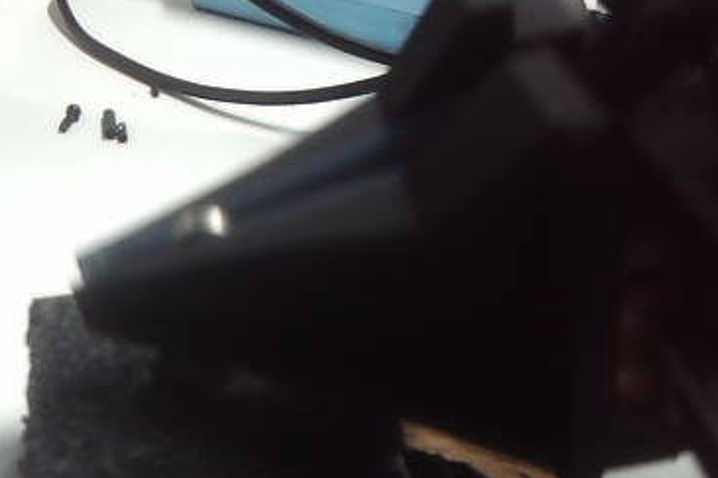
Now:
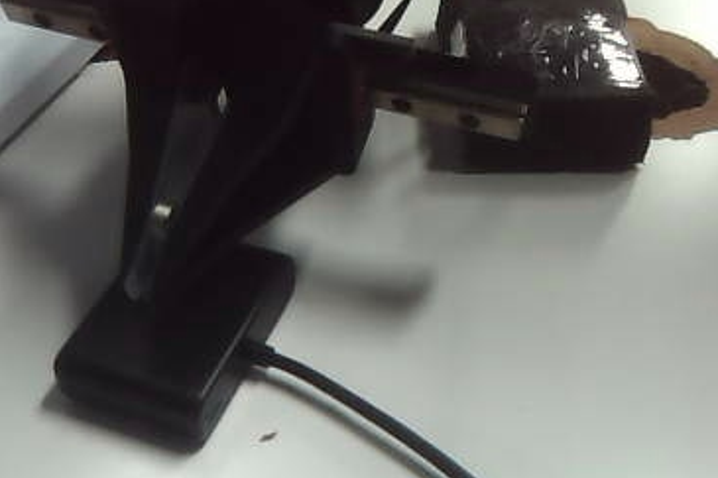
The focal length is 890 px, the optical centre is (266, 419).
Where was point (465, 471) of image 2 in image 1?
out of view
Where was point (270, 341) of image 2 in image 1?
out of view
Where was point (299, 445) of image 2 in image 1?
out of view
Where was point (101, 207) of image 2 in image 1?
out of view
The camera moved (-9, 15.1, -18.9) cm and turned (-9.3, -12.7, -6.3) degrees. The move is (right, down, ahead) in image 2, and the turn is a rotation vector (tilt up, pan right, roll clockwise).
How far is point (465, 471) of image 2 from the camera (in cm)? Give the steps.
Match in image 1: out of view, so can't triangulate
Estimated depth ≈ 25.6 cm
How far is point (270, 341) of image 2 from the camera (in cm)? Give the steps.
Match in image 1: out of view, so can't triangulate
Estimated depth ≈ 29.2 cm
